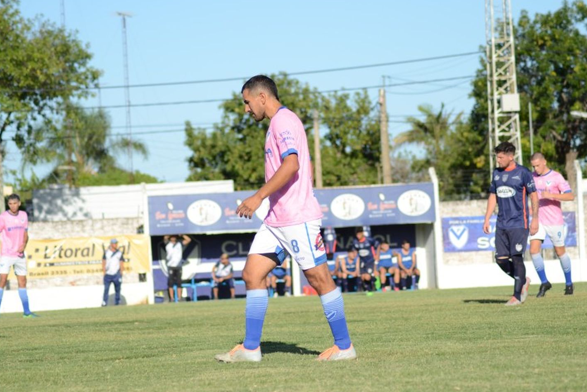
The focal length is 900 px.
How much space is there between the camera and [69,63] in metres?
41.6

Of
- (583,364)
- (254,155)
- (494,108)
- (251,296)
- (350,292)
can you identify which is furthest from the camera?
(254,155)

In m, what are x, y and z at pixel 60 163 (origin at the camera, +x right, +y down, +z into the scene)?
(-18.65, -2.60, 71.64)

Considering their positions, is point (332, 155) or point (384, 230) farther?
point (332, 155)

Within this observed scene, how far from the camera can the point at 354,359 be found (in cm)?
664

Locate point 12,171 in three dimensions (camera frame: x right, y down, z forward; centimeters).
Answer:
(-1215, -106, 3866)

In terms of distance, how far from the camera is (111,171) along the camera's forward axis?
249ft

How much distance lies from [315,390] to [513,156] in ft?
24.8

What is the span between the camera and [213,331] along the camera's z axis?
1017cm

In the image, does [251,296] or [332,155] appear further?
[332,155]

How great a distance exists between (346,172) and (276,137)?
4974 cm

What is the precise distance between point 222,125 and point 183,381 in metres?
51.2

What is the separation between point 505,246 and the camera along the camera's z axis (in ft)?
39.3

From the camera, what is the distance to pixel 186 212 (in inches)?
1080

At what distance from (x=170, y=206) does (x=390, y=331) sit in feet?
62.5

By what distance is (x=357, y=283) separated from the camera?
1058 inches

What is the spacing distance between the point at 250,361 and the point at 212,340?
7.20 ft

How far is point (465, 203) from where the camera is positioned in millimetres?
30703

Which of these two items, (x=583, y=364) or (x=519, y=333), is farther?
(x=519, y=333)

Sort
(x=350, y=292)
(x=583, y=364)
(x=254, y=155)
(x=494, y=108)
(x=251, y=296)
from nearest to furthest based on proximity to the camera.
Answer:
1. (x=583, y=364)
2. (x=251, y=296)
3. (x=350, y=292)
4. (x=494, y=108)
5. (x=254, y=155)

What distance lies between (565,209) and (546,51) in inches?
1034

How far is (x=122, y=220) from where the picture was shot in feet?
98.7

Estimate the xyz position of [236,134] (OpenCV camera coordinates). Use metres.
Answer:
(-3.63, -3.88, 56.61)
